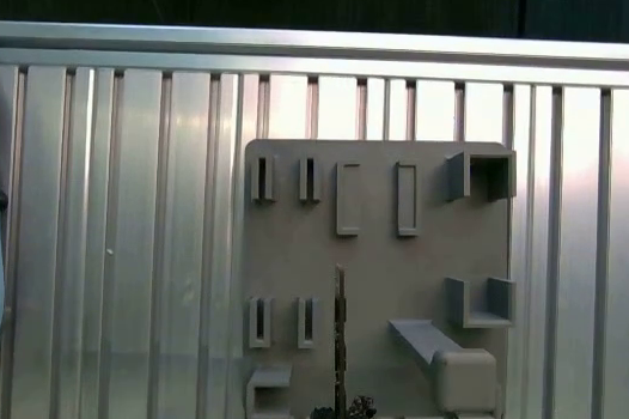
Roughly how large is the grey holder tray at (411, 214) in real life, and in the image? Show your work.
True size: about 19.8 cm
Edges: (244, 280), (511, 282)
Apparent size = sqrt((511 - 244)^2 + (282 - 280)^2) = 267 px
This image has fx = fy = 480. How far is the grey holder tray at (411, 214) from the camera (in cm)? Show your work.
Depth = focal length * true size / apparent size = 480 * 19.8 / 267 = 35.6 cm
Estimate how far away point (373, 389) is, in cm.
36.9
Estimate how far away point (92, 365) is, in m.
0.376
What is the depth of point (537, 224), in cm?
37.6
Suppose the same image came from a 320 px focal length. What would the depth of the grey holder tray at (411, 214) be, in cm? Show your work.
Depth = focal length * true size / apparent size = 320 * 19.8 / 267 = 23.7 cm
